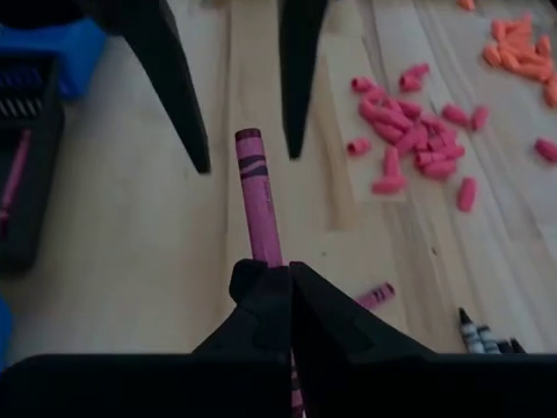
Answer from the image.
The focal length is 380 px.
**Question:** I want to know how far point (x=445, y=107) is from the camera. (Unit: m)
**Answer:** 0.344 m from the camera.

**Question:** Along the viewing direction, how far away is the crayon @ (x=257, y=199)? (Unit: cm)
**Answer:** It's roughly 11.2 cm from the lens.

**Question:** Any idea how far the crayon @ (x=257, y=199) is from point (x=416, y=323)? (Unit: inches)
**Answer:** About 6.8 in apart.

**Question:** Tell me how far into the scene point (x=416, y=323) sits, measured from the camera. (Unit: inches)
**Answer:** It's about 9.4 in away.

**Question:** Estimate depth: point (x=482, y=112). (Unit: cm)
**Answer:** Estimated at 34.4 cm.

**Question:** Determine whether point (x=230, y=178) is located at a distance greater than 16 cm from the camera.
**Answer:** yes

